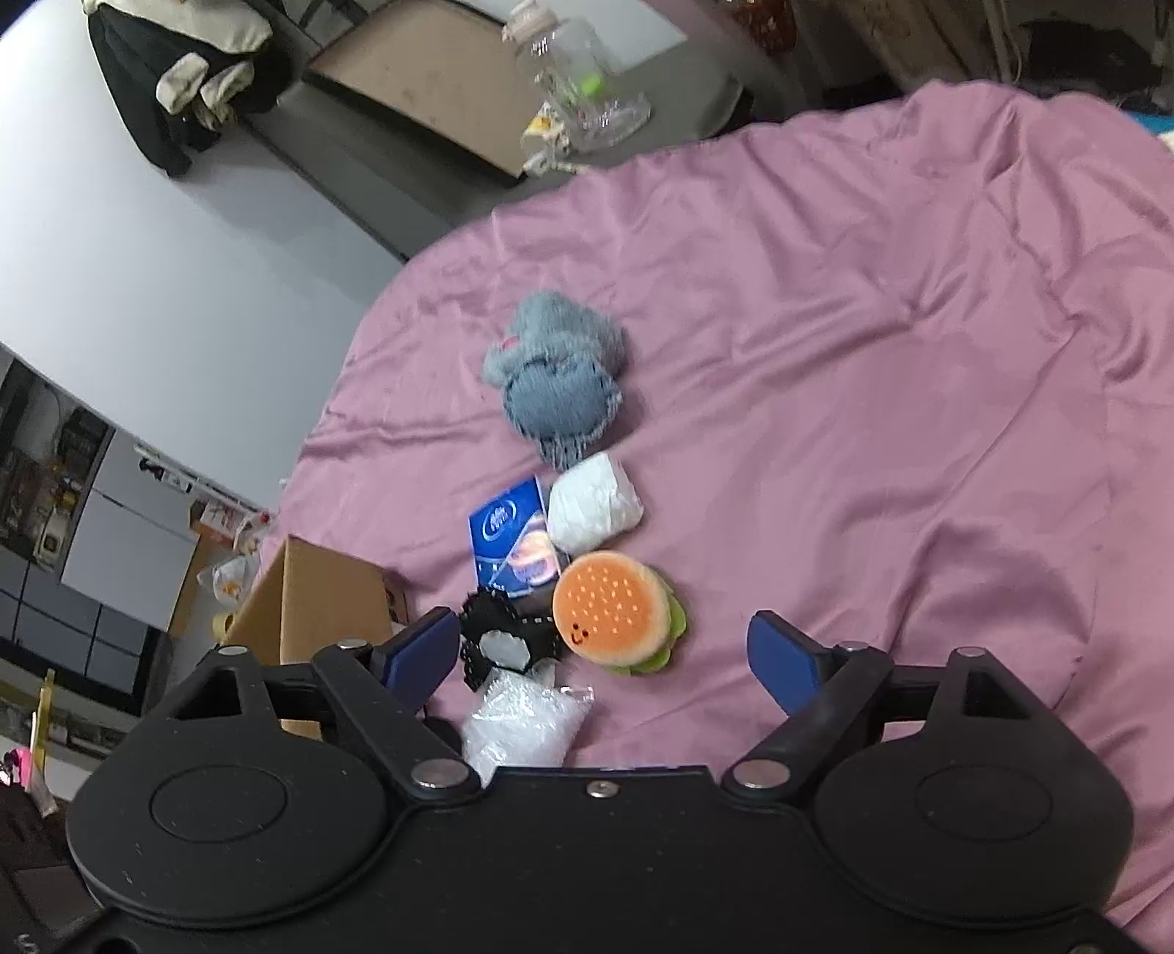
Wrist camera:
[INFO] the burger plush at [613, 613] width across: 6.1 cm
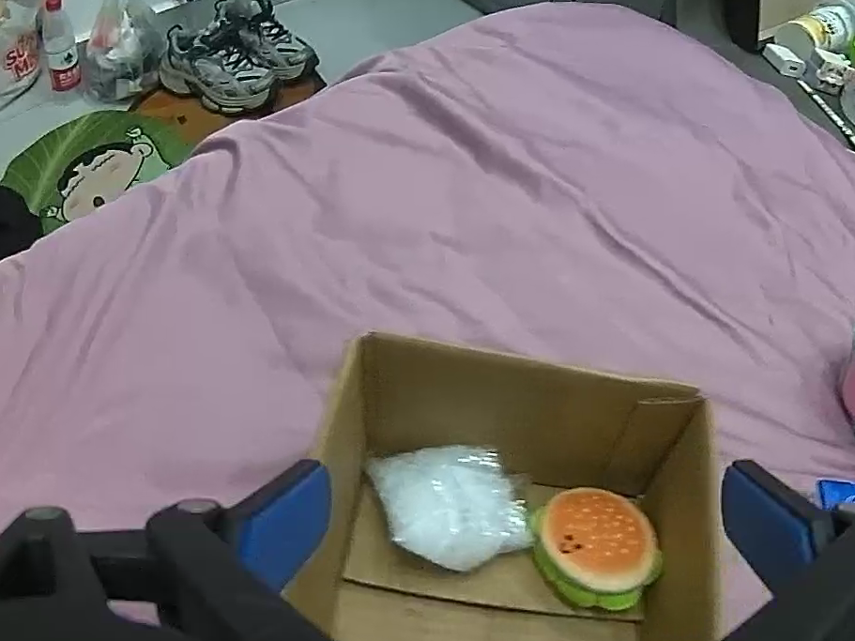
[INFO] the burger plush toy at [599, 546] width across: 5.8 cm
